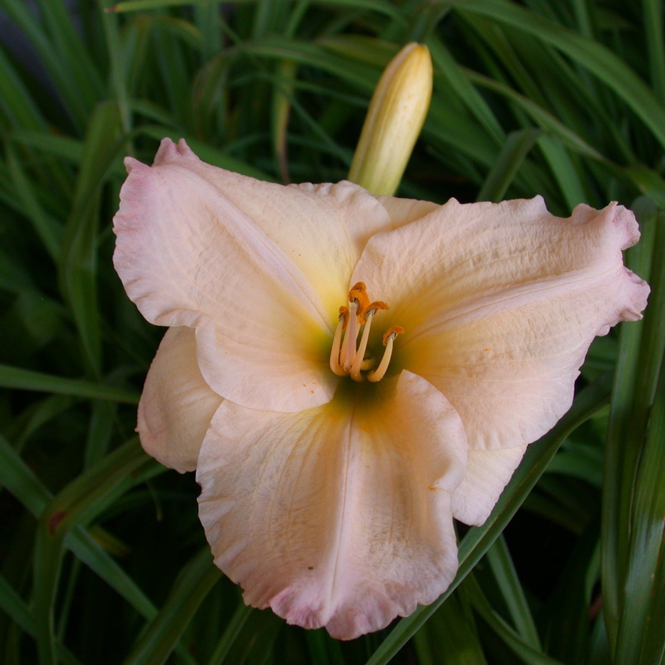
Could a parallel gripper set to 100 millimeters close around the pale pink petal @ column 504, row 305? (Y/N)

Y

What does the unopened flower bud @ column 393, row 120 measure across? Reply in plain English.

Looks like 16 millimeters.

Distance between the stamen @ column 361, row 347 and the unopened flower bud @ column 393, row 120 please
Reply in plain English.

It comes to 75 millimeters.

